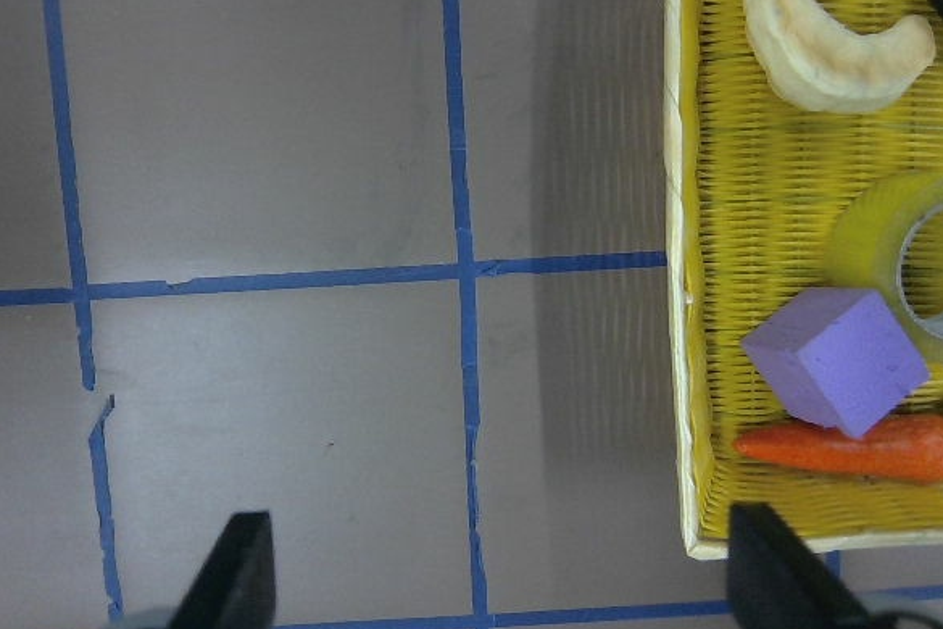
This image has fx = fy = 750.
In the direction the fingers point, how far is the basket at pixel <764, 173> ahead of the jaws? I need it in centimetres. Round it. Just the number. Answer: 31
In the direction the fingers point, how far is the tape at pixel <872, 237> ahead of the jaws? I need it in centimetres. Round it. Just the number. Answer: 28
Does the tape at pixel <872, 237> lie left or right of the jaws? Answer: right
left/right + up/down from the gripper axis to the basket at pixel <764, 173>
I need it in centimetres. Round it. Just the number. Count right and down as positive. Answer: [19, -8]
